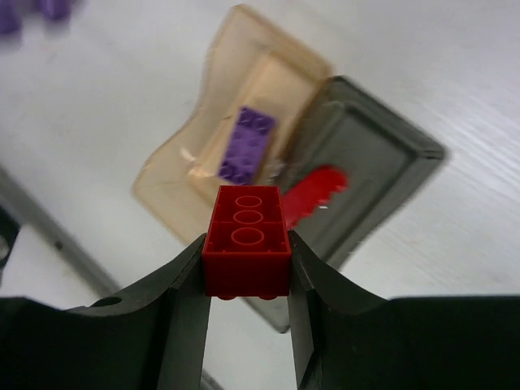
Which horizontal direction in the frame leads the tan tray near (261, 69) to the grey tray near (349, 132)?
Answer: right
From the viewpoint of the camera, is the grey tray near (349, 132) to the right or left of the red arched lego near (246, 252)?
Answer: right
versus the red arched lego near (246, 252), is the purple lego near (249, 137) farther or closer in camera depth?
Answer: farther
